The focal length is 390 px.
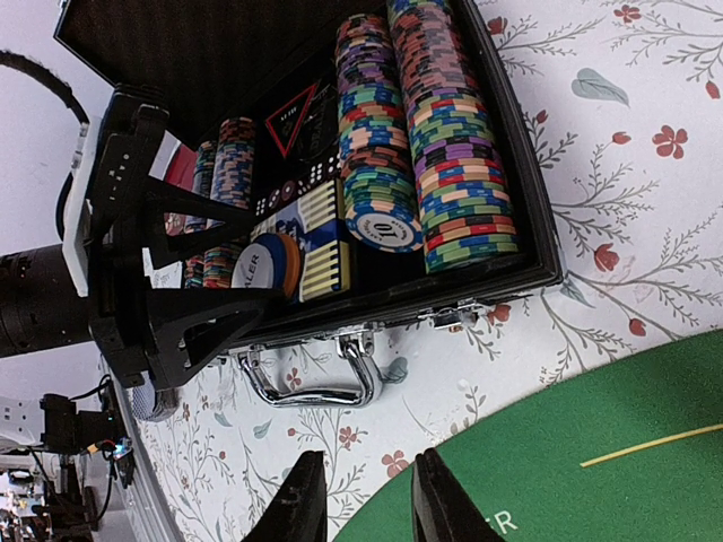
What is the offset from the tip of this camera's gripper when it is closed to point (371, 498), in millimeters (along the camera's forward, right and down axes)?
(89, 3, 71)

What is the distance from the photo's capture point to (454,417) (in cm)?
16.5

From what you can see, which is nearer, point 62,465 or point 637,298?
point 637,298

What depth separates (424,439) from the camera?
173mm

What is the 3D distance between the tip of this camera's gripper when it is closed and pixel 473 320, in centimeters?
7.9

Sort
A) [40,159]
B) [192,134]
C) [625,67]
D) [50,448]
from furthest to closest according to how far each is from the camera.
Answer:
[40,159], [50,448], [192,134], [625,67]

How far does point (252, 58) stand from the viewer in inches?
10.85

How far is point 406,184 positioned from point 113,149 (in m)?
0.124

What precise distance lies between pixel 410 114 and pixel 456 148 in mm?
34

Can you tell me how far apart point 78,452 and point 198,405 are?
0.319m

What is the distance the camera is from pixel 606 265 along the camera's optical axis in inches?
5.31

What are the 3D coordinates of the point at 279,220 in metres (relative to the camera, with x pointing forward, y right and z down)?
(0.241, -0.054, -0.030)

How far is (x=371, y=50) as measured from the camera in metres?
0.198

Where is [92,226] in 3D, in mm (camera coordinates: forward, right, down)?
(157, -134, -21)

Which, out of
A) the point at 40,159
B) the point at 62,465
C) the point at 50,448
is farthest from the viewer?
the point at 62,465

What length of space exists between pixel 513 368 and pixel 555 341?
0.85 inches

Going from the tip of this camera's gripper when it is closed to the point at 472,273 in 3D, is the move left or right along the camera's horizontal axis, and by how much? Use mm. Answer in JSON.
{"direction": "right", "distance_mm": 38}

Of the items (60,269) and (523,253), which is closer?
(523,253)

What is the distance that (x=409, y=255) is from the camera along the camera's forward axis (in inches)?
7.64

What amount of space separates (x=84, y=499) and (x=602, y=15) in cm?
114.2

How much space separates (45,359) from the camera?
57.3 centimetres

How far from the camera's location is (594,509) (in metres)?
0.112

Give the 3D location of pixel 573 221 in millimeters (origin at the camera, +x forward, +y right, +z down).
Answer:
(148, 90, -20)

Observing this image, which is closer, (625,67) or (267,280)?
(625,67)

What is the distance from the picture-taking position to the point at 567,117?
156 mm

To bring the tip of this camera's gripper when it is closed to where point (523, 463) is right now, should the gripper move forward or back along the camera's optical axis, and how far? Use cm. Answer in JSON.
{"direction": "forward", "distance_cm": 4.4}

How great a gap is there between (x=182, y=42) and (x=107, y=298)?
0.776ft
